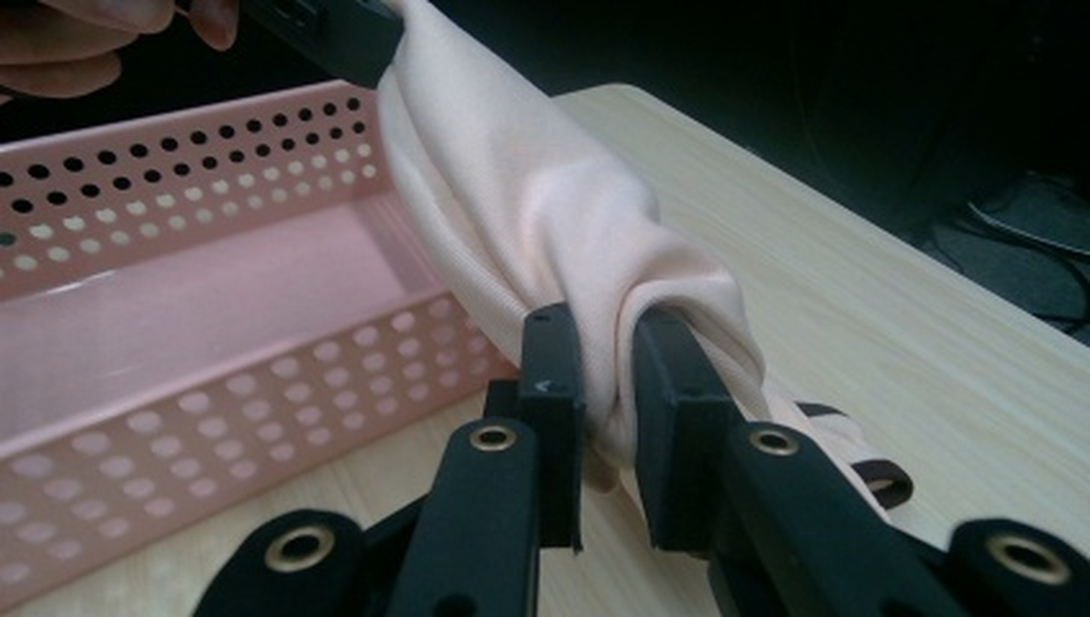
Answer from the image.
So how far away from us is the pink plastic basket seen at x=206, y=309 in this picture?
roughly 31.6 cm
